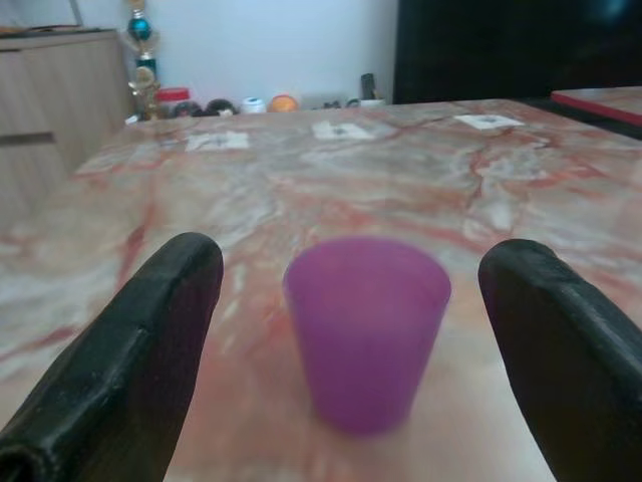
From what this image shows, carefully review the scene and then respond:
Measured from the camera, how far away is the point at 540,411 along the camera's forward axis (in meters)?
0.078

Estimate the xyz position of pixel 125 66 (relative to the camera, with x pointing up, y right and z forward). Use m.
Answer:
(0.541, -0.613, 1.254)

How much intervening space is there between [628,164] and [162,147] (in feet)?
2.274

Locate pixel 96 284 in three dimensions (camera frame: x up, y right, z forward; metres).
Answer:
(-0.035, -0.183, 0.326)

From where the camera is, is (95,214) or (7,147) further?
(7,147)

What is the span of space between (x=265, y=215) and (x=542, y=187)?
324 millimetres

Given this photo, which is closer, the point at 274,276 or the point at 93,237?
the point at 274,276

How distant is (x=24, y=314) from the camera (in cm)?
29.5

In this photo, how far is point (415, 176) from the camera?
0.522m

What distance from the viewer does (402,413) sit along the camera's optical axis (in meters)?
0.201

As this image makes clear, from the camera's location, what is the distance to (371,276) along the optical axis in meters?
0.188

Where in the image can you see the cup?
(365,326)

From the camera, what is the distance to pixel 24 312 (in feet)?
0.977

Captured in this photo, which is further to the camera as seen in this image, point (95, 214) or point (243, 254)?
point (95, 214)

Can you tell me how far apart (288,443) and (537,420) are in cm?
14.8

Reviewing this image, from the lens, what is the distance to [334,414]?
0.638ft

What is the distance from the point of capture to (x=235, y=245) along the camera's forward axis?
14.76 inches

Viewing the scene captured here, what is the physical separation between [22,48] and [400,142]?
725 mm
